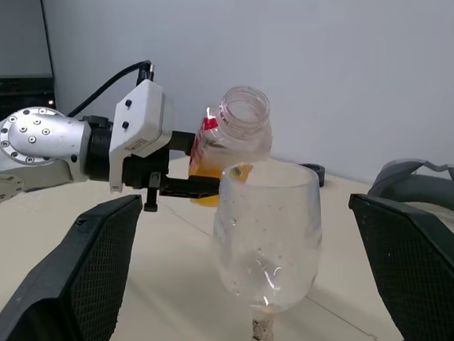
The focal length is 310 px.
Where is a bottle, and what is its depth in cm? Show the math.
Pixel: (233, 135)
Endpoints: (200, 128), (271, 136)
Apparent size = √((271 - 200)² + (136 - 128)²) = 71 px
Real size ≈ 5.6 cm
Depth = focal length · real size / apparent size = 310 · 5.6 / 71 = 24.5 cm
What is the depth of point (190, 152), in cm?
28.0
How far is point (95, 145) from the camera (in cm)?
24.9
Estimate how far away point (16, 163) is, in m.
0.229
